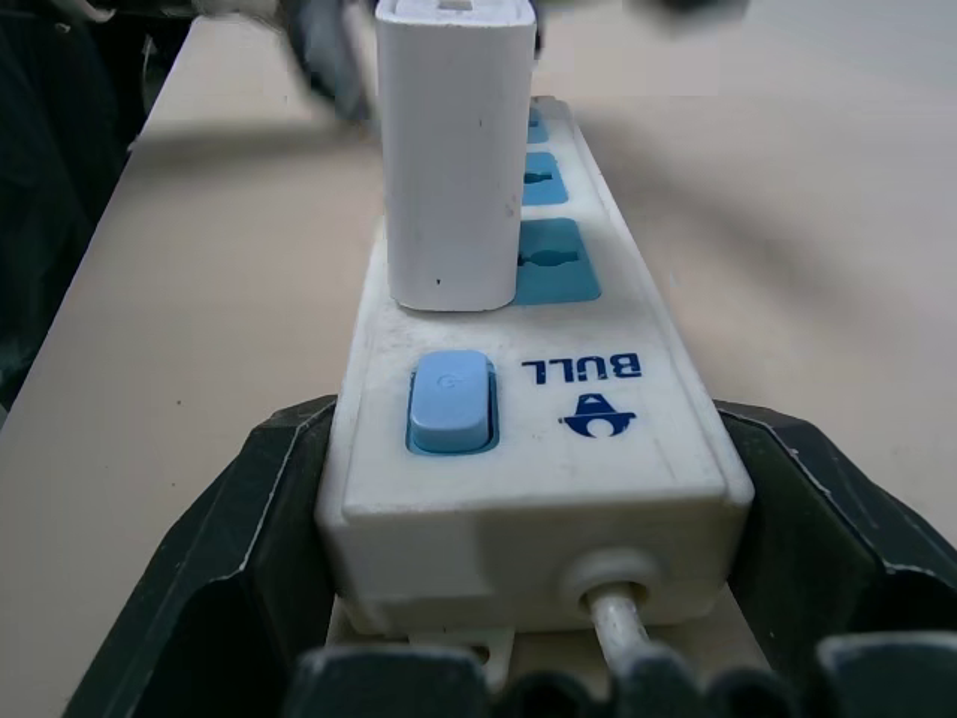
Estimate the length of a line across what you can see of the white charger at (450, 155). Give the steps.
Physical size: about 2.1 cm
Edge pixels: (383, 155), (525, 155)
Size in the image = 525 - 383 = 142 px
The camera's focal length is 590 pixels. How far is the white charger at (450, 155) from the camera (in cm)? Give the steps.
Depth = focal length * physical size / size in the image = 590 * 2.1 / 142 = 8.7 cm
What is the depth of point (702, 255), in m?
0.18
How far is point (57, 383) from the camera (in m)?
0.14
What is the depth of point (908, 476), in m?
0.12
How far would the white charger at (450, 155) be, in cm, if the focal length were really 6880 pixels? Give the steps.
Depth = focal length * physical size / size in the image = 6880 * 2.1 / 142 = 101.7 cm
